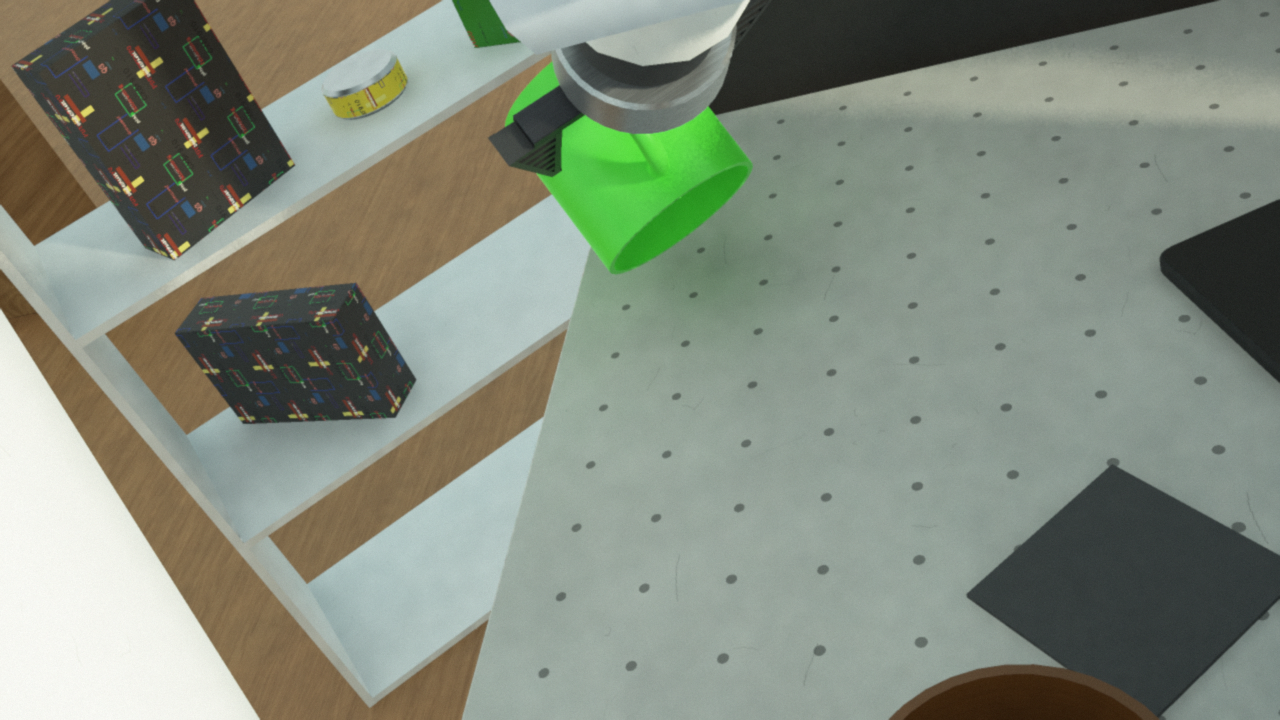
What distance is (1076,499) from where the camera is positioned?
1.594ft

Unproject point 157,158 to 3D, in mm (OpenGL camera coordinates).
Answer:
(-445, 186, -1173)

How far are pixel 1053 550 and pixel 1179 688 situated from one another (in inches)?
2.78

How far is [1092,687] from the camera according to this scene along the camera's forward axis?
1.051 feet

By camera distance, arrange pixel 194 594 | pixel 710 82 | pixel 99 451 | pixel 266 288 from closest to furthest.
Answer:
1. pixel 710 82
2. pixel 194 594
3. pixel 99 451
4. pixel 266 288

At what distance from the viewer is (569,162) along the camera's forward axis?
61.0 centimetres

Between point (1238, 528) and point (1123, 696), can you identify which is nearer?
point (1123, 696)

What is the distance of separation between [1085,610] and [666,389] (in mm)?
234

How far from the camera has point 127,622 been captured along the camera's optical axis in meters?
0.187

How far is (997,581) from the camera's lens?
471 mm

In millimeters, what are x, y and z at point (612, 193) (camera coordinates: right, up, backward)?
(-13, 79, -602)

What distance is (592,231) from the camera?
0.620 meters

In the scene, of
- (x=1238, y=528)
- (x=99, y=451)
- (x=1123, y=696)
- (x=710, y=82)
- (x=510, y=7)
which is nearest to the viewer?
(x=1123, y=696)

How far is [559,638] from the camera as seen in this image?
52.5 cm

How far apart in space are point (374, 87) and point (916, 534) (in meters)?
0.934

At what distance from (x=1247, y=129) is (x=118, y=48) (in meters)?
0.925

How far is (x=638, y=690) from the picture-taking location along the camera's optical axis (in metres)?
0.493

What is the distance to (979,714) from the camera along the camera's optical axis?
1.115ft

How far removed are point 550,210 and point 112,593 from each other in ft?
4.785

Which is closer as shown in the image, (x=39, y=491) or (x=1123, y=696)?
(x=39, y=491)

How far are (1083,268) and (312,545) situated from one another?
1.403m

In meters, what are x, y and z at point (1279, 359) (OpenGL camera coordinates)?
(0.249, 0.000, -0.494)
